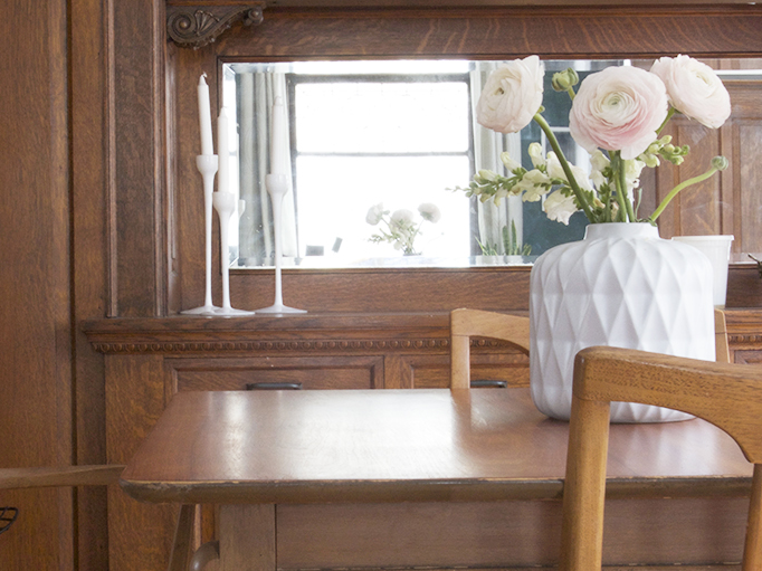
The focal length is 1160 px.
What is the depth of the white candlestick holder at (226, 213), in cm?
271.9
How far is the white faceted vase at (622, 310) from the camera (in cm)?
134.5
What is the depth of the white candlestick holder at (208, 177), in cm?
271.3
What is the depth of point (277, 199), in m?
2.72
